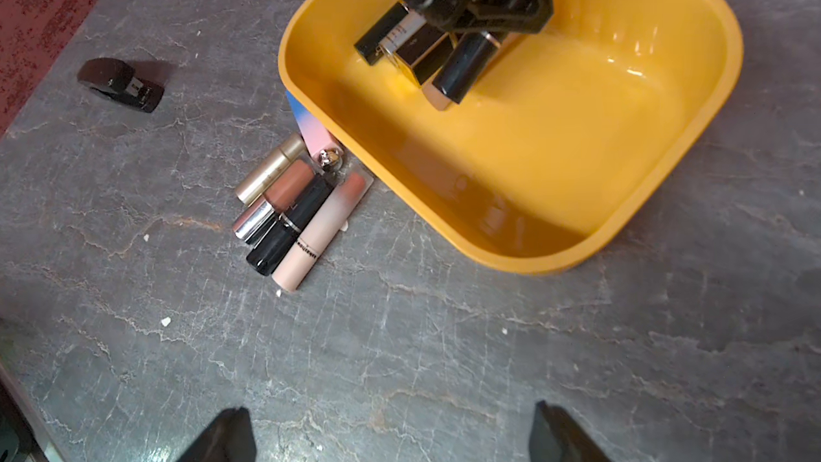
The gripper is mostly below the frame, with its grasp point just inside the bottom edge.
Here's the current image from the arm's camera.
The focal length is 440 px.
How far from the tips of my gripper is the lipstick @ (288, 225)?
22.5 cm.
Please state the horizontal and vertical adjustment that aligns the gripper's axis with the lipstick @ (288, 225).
7.1 cm to the left and 7.3 cm down.
